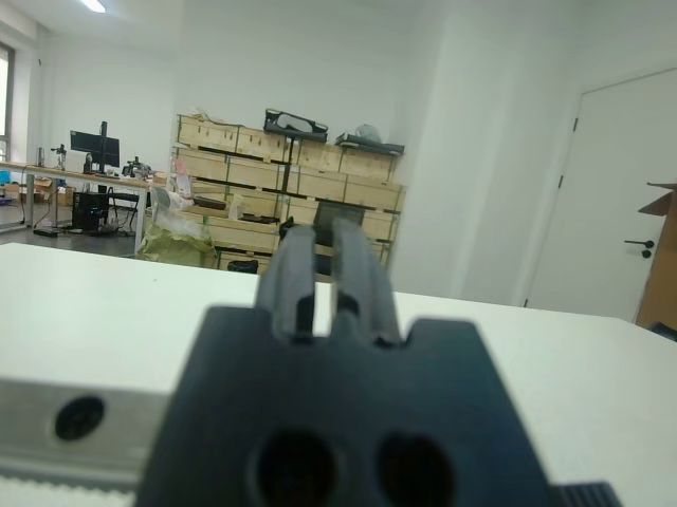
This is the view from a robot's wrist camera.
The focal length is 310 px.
| the surface at [465, 99] depth | 8.0 feet |
| greater camera distance (the surface at [331, 77], the surface at [587, 175]) | the surface at [331, 77] |
| farther from viewpoint the surface at [465, 76] vs the surface at [664, 246] | the surface at [465, 76] |
